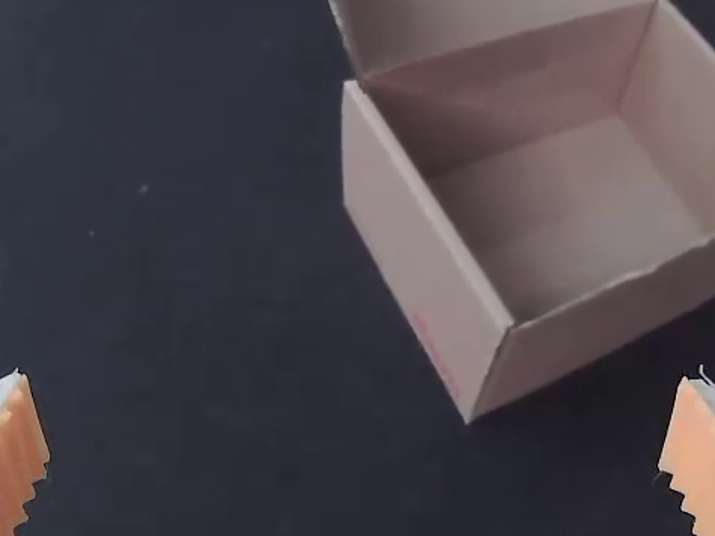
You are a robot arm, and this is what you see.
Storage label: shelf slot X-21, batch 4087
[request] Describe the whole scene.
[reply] An open, empty cardboard box sits on a plain dark surface toward the upper right of the view. It has some faint red markings on one side. The two orange jaws of a gripper show at the lower left and lower right edges, spread apart with nothing between them.
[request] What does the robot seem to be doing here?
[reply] Possibly approaching an open box
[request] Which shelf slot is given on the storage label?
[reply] The label gives shelf slot X-21.
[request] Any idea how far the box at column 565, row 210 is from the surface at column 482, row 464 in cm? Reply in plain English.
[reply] The distance of the box at column 565, row 210 from the surface at column 482, row 464 is about 14.1 centimetres.
